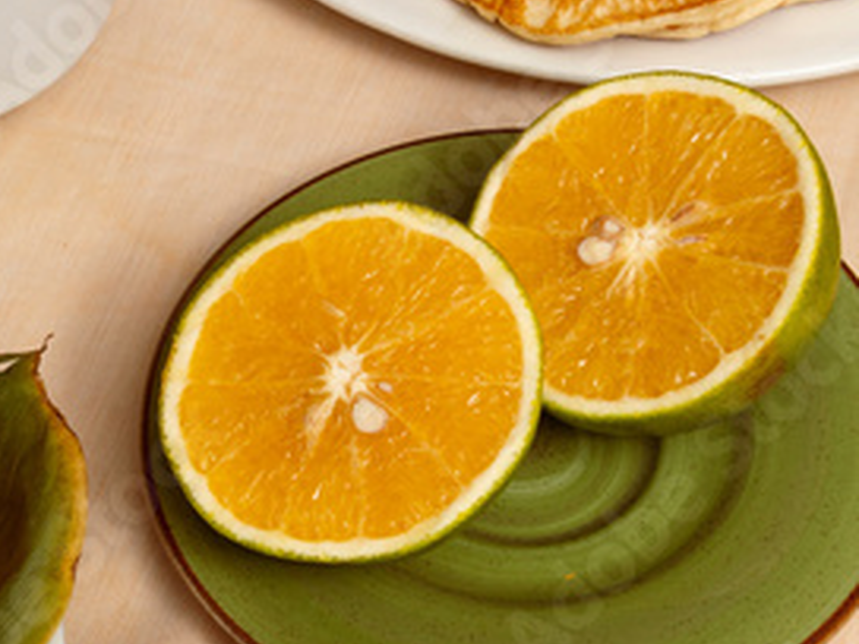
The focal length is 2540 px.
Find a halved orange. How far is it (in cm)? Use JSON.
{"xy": [352, 383], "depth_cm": 50.2}
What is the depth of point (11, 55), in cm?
57.2
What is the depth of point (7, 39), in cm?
56.8
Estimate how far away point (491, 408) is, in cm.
49.8
